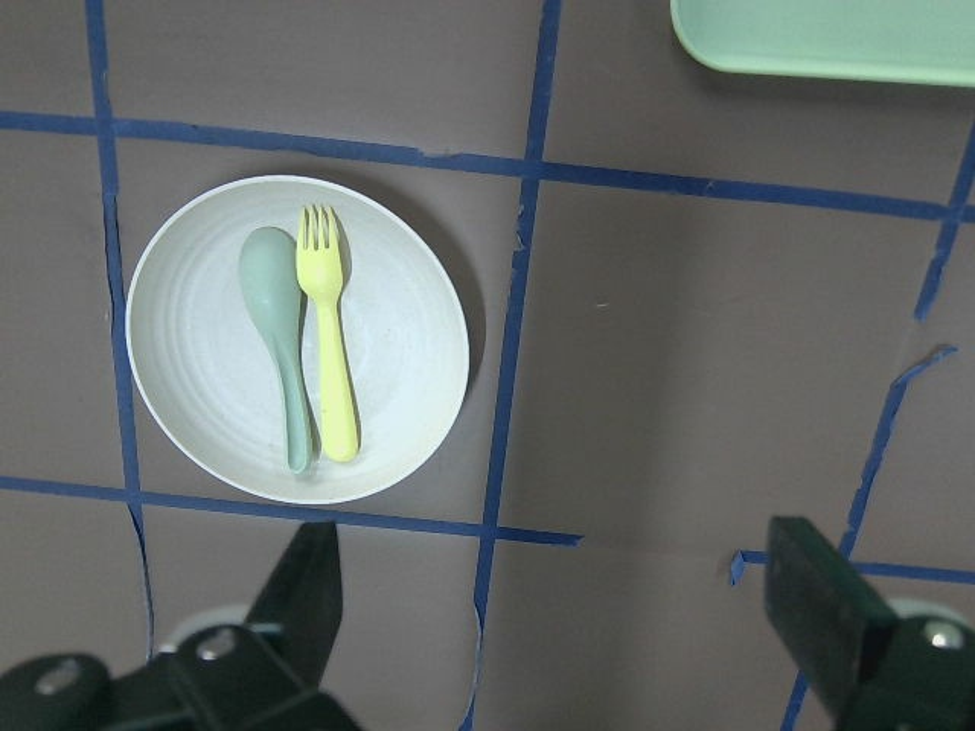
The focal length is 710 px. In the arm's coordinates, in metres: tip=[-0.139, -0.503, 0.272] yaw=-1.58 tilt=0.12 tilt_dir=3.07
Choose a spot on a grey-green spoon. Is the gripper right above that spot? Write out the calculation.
Grey-green spoon: at (268, 285)
Spot straight below the gripper: (532, 279)
Offset right in the image ~ -0.150 m
Offset up in the image ~ 0.003 m
Image right, in the arm's axes = (cos(yaw), sin(yaw)) = (cos(-1.58), sin(-1.58)) = (-0.009, -1.000)
Image up, in the arm's axes = (-sin(yaw), cos(yaw)) = (1.000, -0.009)
Move = offset right * image right + offset up * image up = -0.150 * (-0.009, -1.000) + 0.003 * (1.000, -0.009) = (0.004, 0.150) m
New position = tip + move = (-0.139, -0.503) + (0.004, 0.150) = (-0.135, -0.353) m
Distance to move = sqrt(0.004**2 + 0.150**2) = 0.150 m
Lined up (within 0.02 m)? 0.150 >= 0.02, so no
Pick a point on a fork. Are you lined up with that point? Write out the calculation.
Fork: at (320, 258)
Spot straight below the gripper: (532, 279)
Offset right in the image ~ -0.119 m
Offset up in the image ~ 0.018 m
Image right, in the arm's axes = (cos(yaw), sin(yaw)) = (cos(-1.58), sin(-1.58)) = (-0.009, -1.000)
Image up, in the arm's axes = (-sin(yaw), cos(yaw)) = (1.000, -0.009)
Move = offset right * image right + offset up * image up = -0.119 * (-0.009, -1.000) + 0.018 * (1.000, -0.009) = (0.019, 0.119) m
New position = tip + move = (-0.139, -0.503) + (0.019, 0.119) = (-0.120, -0.384) m
Distance to move = sqrt(0.019**2 + 0.119**2) = 0.121 m
Lined up (within 0.02 m)? 0.121 >= 0.02, so no
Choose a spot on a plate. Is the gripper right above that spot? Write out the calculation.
Plate: at (204, 373)
Spot straight below the gripper: (532, 279)
Offset right in the image ~ -0.201 m
Offset up in the image ~ -0.055 m
Image right, in the arm's axes = (cos(yaw), sin(yaw)) = (cos(-1.58), sin(-1.58)) = (-0.009, -1.000)
Image up, in the arm's axes = (-sin(yaw), cos(yaw)) = (1.000, -0.009)
Move = offset right * image right + offset up * image up = -0.201 * (-0.009, -1.000) + (-0.055) * (1.000, -0.009) = (-0.053, 0.201) m
New position = tip + move = (-0.139, -0.503) + (-0.053, 0.201) = (-0.192, -0.302) m
Distance to move = sqrt((-0.053)**2 + 0.201**2) = 0.208 m
Lined up (within 0.02 m)? 0.208 >= 0.02, so no
